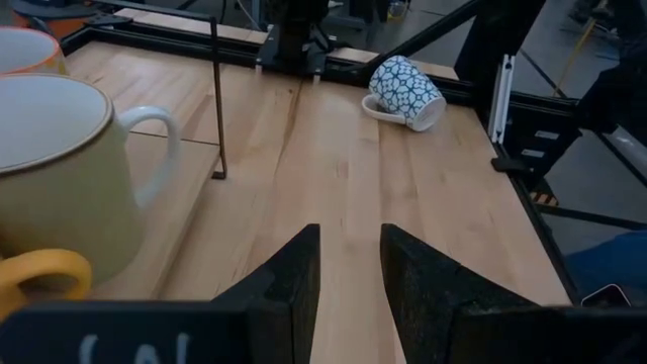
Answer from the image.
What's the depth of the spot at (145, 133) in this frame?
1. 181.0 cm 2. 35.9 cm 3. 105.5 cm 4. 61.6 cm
2.
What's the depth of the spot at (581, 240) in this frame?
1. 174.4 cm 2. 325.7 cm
1.
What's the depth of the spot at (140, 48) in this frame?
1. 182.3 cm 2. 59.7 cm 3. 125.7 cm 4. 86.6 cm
2.
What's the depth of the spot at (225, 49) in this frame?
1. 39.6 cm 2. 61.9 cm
2.
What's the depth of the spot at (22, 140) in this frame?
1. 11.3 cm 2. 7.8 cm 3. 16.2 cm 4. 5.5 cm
3.
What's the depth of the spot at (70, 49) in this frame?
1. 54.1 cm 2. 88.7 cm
1.
